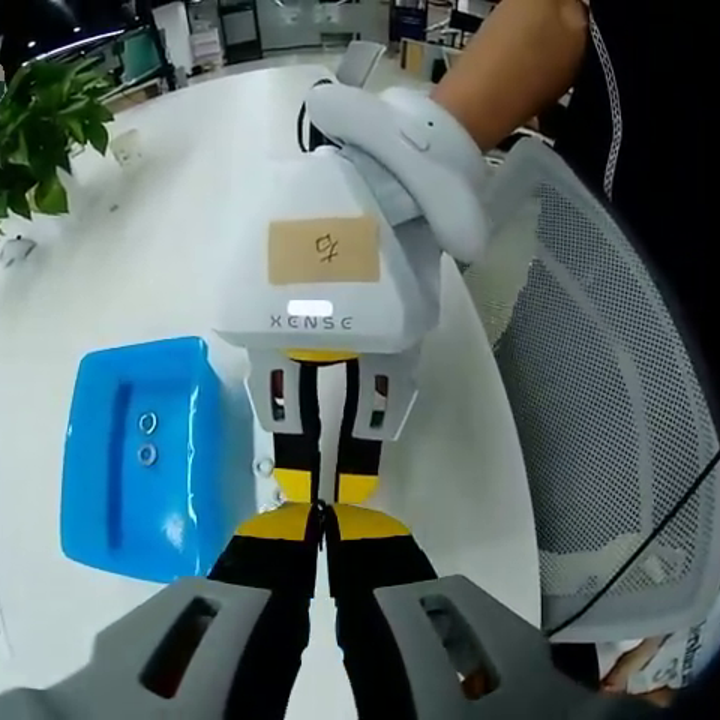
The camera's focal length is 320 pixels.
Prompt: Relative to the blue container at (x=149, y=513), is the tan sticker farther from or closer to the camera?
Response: closer

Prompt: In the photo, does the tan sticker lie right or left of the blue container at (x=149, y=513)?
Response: right

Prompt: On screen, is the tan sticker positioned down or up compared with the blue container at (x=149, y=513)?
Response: up

